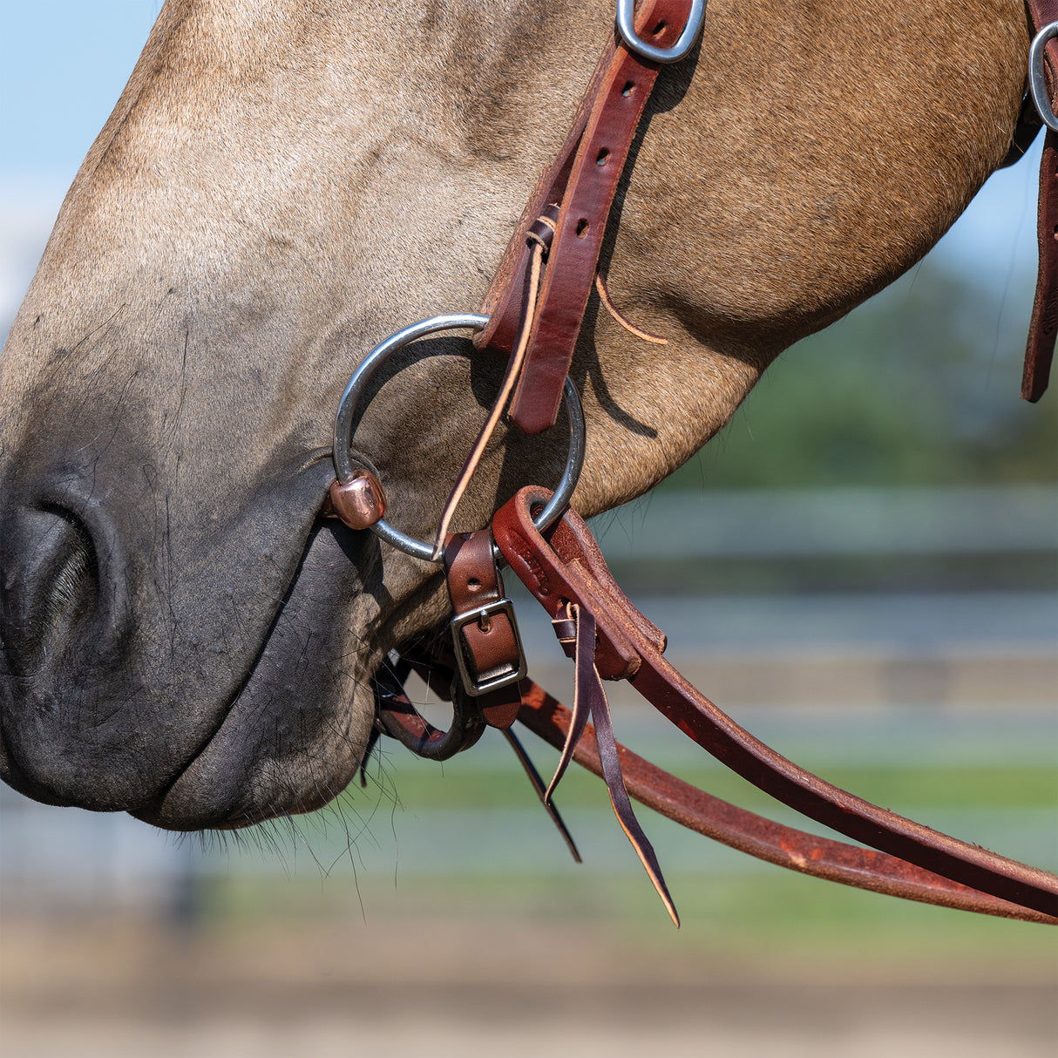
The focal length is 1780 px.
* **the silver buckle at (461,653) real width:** 20 mm.
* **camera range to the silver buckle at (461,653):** 543 mm.
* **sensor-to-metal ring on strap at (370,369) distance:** 525 mm.
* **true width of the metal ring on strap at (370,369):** 75 mm.
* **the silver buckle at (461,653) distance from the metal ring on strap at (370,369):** 91 mm.
